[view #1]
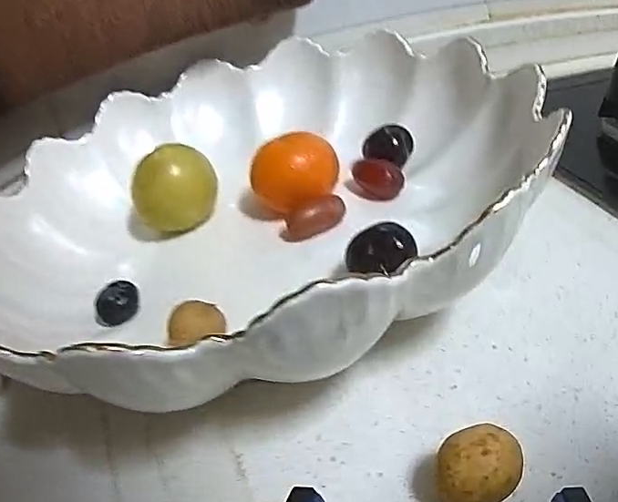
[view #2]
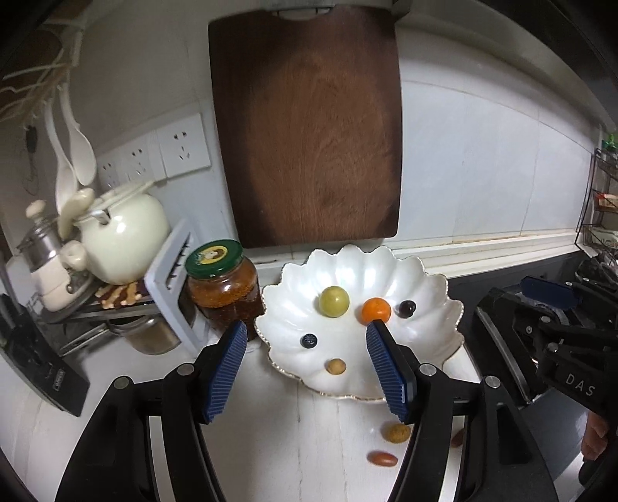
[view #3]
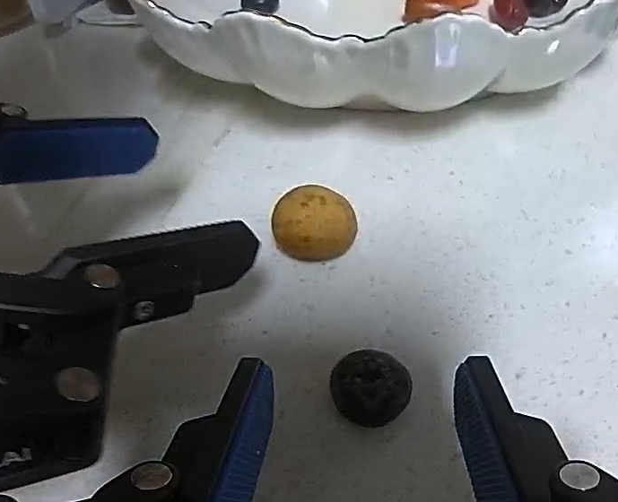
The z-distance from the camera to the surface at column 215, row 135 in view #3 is 24.7 cm.
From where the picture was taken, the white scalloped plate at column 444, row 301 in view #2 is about 30.7 cm away.
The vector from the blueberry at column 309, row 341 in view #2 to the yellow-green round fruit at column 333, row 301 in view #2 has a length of 7.0 cm.
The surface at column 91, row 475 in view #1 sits 19.6 cm from the camera.
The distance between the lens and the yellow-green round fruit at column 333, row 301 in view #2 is 35.1 cm.
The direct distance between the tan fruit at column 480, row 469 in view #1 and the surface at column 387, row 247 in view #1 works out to 9.9 cm.
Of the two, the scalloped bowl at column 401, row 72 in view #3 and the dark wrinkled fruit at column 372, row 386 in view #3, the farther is the scalloped bowl.
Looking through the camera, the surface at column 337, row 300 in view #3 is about 17.9 cm away.
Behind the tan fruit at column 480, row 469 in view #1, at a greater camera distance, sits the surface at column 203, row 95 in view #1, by 22.5 cm.
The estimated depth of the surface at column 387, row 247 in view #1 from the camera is 21.5 cm.
